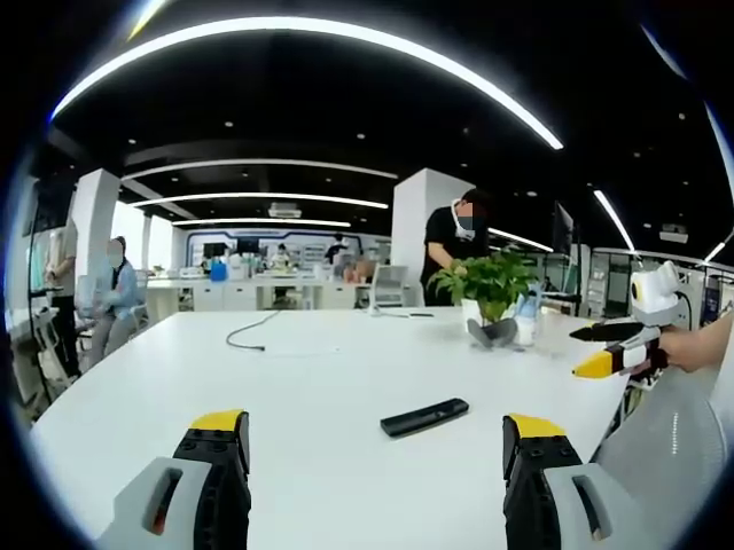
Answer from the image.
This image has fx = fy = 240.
In terms of distance to the camera, between the black remote control seen at column 424, row 417 and the potted green plant seen at column 491, row 300 the larger belongs to the potted green plant.
The direct distance between the point at column 201, row 187 and the plastic bottle seen at column 525, row 321 works out to 487 centimetres.
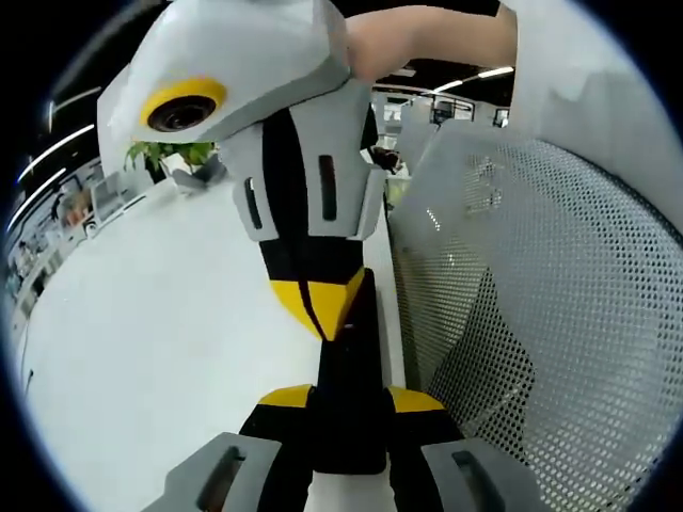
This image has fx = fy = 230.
In terms of distance to the camera, between the white counter seen at column 160, row 320 and the green plant seen at column 193, row 154 the larger belongs to the green plant.
The direct distance between the point at column 462, row 371 and the point at column 334, row 82 works out to 20 centimetres.
